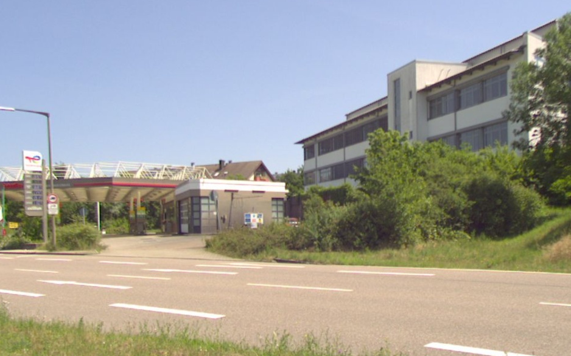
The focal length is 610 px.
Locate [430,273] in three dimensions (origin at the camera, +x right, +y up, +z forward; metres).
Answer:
(4.13, -2.64, 17.05)

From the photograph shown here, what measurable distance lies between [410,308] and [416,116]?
52.9 m

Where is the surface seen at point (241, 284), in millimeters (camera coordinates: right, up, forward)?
(-1135, -2695, 15678)

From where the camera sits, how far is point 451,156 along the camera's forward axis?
1697 inches

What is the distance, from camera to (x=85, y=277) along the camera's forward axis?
66.1ft

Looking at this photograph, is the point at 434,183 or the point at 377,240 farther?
the point at 434,183

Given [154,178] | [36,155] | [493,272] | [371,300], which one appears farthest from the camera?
[154,178]

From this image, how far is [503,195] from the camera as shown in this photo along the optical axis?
1271 inches

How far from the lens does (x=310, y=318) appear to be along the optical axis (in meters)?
9.60

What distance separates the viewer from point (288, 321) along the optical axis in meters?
9.30

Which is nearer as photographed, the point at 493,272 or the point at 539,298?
the point at 539,298

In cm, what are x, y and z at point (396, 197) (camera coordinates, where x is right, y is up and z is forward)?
(438, -77, 2395)

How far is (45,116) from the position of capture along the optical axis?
127 ft

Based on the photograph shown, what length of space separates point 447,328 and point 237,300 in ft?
17.1

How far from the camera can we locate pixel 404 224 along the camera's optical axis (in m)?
25.8

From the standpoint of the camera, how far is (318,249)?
2553 cm

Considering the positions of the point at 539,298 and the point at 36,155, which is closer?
the point at 539,298

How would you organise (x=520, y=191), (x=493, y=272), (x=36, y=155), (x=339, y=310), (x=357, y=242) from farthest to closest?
(x=36, y=155)
(x=520, y=191)
(x=357, y=242)
(x=493, y=272)
(x=339, y=310)

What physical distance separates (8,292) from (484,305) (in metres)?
12.2

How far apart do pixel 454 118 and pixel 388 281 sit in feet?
147

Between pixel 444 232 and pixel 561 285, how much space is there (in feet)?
52.9

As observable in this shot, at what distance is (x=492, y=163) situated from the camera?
43.1 metres

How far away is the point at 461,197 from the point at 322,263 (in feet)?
34.2
